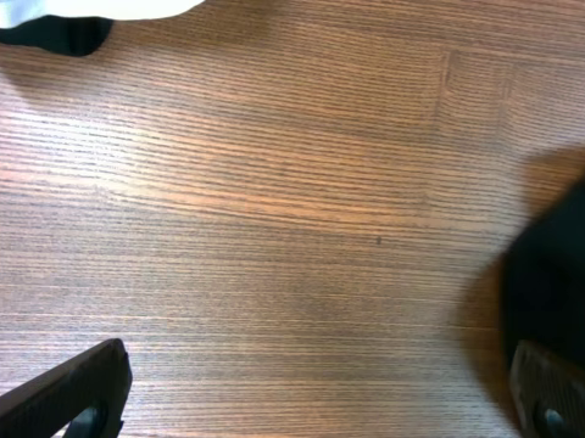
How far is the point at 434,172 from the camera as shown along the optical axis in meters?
0.20

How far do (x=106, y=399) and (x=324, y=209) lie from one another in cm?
13.6

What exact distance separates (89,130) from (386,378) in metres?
0.20

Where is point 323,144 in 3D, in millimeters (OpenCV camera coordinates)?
(16, -38, 200)

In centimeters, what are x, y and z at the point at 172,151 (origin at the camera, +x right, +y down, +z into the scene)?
(-5.8, -3.3, 19.7)

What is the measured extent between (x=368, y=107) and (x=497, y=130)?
2.84 inches

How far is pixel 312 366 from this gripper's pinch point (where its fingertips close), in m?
0.13

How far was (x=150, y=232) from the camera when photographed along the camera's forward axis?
0.660ft

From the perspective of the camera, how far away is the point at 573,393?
6.9 centimetres

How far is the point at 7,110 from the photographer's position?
0.19 metres

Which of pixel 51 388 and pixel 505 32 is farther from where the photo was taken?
pixel 505 32

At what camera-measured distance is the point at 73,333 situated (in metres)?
0.21

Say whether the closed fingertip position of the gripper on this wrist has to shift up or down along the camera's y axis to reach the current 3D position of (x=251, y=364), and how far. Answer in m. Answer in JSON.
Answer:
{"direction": "down", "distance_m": 0.044}

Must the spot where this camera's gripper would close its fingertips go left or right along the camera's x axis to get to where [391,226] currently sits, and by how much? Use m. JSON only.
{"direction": "right", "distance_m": 0.046}

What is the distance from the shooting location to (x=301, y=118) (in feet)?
0.65

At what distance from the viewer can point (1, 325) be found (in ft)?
0.67

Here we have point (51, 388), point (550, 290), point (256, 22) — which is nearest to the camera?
point (51, 388)

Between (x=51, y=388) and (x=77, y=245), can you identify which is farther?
(x=77, y=245)

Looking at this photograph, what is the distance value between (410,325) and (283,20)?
0.565 ft

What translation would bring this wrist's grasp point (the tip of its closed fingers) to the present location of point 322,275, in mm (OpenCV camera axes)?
(9, -4, 114)

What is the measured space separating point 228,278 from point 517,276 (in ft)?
0.52

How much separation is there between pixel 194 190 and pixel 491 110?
0.16 metres

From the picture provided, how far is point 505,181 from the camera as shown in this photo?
0.680 ft

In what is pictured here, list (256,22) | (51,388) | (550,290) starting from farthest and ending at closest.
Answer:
(550,290)
(256,22)
(51,388)

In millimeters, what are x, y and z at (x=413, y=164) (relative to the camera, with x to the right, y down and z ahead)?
(64, -28, 204)

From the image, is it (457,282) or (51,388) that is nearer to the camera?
(51,388)

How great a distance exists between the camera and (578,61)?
201 mm
